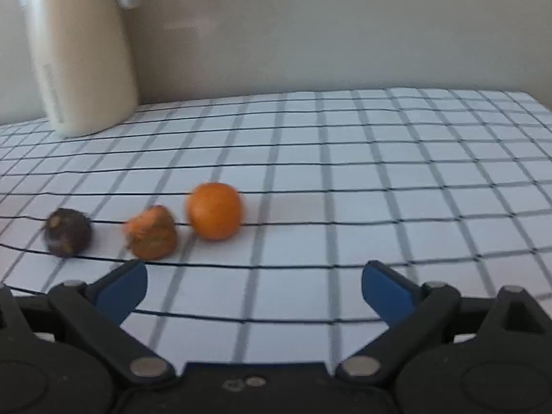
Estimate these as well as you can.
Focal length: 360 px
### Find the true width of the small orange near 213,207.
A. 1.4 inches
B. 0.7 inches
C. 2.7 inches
A

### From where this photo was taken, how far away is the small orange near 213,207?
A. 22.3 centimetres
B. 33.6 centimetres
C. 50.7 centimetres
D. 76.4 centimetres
A

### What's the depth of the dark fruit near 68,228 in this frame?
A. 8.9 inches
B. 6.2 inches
A

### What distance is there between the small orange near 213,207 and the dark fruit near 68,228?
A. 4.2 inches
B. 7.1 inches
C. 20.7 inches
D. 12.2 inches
A

